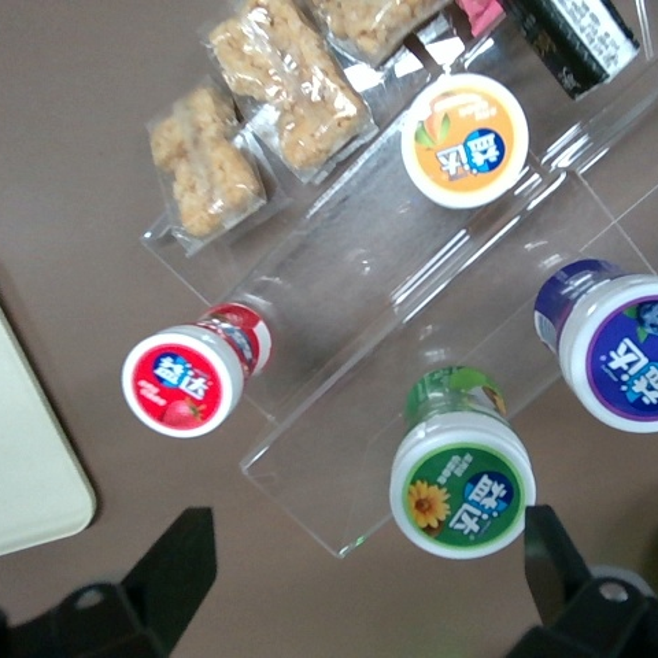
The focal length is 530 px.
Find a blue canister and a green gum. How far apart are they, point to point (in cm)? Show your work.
Blue canister: at (642, 352), depth ≈ 18.0 cm
Green gum: at (461, 479), depth ≈ 19.6 cm
Difference across the image ≈ 7.7 cm
Depth difference = 19.6 − 18.0 = 1.6 cm
Straight-line distance = √(difference across the image² + depth difference²) = √(7.7² + 1.6²) = 7.9 cm
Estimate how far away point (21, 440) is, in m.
0.458
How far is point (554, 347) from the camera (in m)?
0.230
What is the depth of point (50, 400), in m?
0.451
